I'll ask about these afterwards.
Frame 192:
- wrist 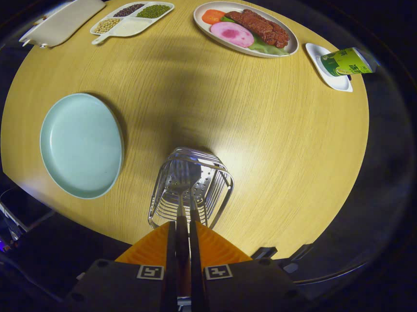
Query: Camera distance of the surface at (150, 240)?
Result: roughly 9.4 cm
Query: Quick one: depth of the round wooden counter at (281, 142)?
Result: roughly 24.8 cm
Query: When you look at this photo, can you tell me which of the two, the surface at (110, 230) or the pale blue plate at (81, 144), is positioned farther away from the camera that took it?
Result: the surface at (110, 230)
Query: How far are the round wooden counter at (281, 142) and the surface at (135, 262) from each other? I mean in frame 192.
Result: roughly 26.5 cm
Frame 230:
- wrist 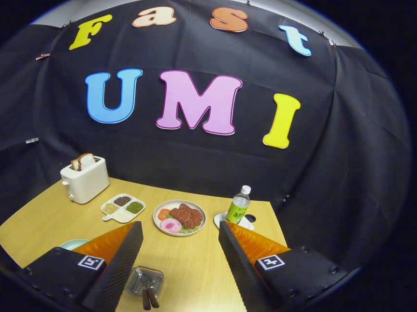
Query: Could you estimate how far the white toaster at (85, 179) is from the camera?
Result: roughly 48.9 cm
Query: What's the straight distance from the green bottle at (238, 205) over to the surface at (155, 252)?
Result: roughly 31.1 cm
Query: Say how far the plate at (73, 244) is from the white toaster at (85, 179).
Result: roughly 31.5 cm
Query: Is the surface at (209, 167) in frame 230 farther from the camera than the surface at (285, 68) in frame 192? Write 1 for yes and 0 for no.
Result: 1
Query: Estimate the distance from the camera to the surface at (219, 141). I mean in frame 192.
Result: roughly 24.2 cm
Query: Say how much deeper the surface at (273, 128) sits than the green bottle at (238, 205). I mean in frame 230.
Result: roughly 21.3 cm
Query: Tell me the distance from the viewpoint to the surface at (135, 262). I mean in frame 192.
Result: roughly 6.5 cm
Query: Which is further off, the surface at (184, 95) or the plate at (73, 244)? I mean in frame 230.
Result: the surface at (184, 95)
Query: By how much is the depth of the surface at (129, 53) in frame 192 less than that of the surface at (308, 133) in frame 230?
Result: 49.9 cm
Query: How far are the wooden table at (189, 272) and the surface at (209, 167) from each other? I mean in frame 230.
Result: roughly 53.3 cm
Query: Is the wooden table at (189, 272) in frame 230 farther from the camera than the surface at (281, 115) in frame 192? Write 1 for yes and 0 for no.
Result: 1
